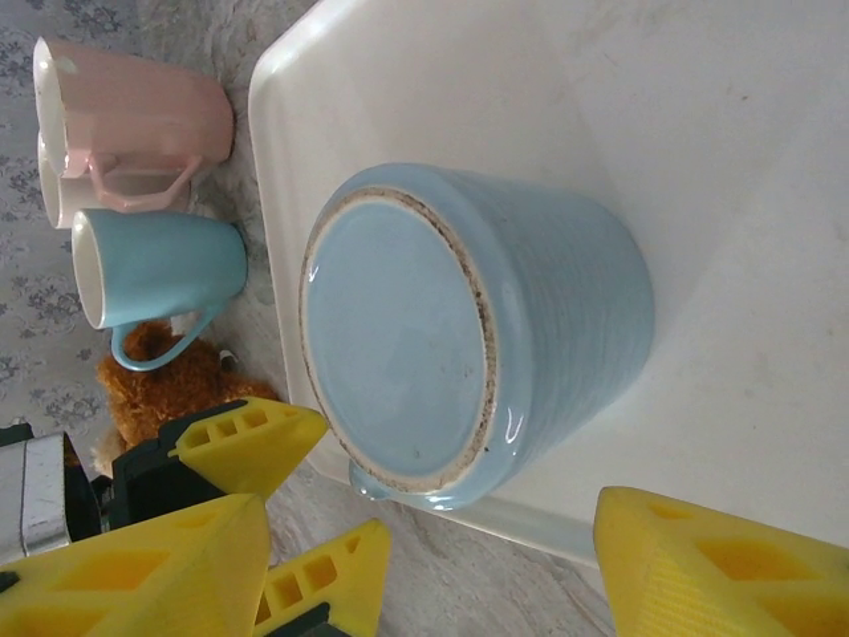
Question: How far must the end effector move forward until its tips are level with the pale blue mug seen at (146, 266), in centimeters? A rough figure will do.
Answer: 26 cm

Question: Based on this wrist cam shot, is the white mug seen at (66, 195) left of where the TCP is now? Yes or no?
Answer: yes

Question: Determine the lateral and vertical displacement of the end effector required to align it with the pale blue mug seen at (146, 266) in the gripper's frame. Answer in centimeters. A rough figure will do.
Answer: left: 19 cm / down: 4 cm

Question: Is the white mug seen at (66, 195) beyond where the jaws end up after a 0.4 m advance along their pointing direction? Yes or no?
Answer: no

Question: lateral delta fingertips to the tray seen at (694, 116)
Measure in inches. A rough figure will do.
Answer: right: 3 in

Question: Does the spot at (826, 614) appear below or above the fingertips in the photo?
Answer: below

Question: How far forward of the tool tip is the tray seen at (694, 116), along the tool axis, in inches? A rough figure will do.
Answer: 4 in

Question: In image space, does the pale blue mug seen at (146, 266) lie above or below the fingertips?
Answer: above

